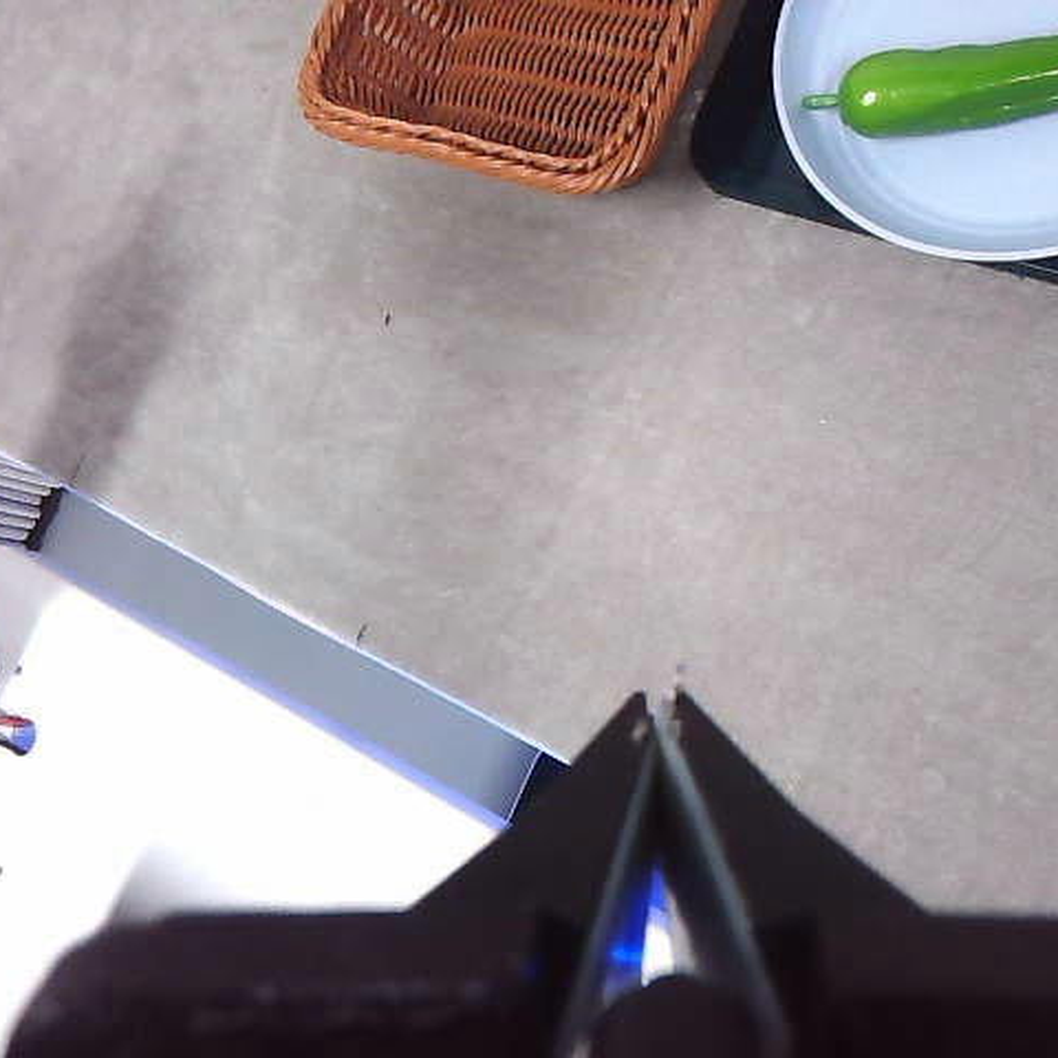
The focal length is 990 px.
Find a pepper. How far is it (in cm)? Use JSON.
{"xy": [966, 87], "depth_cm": 37.6}
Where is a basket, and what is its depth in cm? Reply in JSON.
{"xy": [541, 93], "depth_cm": 47.8}
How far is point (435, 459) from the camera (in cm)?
47.0
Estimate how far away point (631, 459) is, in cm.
43.3
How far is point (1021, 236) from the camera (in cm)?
37.8
